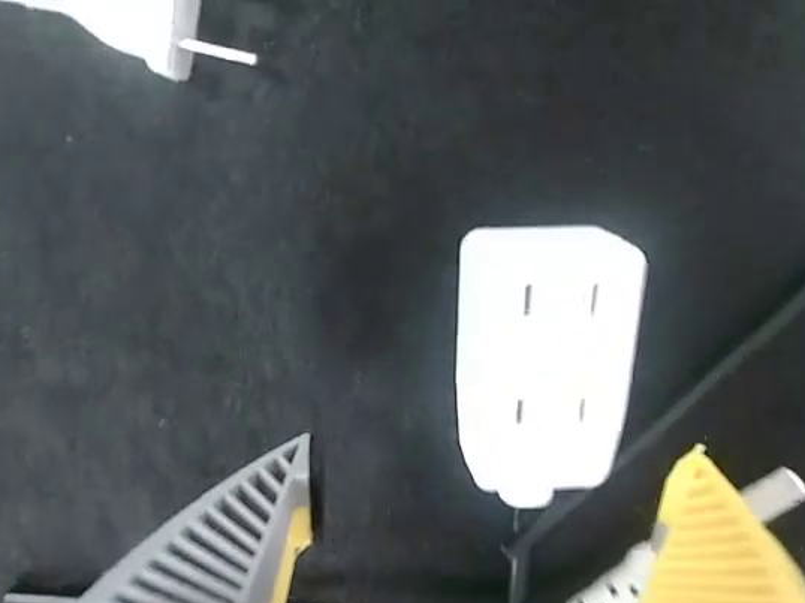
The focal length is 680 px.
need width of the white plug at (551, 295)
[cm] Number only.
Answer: 3.1
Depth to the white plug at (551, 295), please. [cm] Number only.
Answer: 11.7
